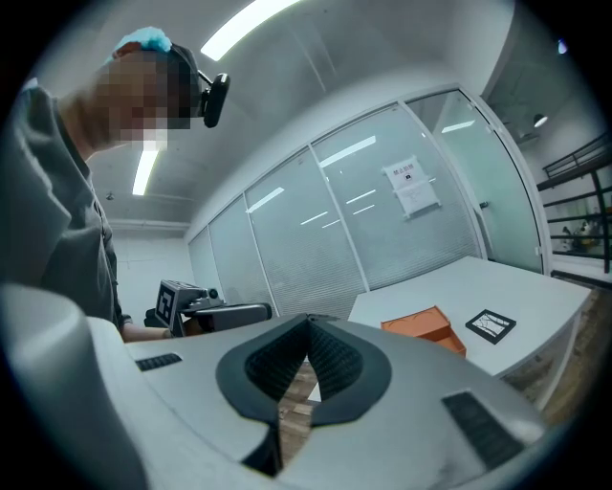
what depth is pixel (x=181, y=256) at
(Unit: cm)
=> Somewhere near 262.8 centimeters.
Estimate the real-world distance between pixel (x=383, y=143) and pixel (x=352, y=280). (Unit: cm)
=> Approximately 134.0 centimeters.
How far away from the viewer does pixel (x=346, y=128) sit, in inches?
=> Looks like 49.3 inches.
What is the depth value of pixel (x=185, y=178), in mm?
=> Around 2308 millimeters.
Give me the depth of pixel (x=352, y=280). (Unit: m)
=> 1.269 meters from the camera.
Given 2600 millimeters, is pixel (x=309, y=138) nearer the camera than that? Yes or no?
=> Yes
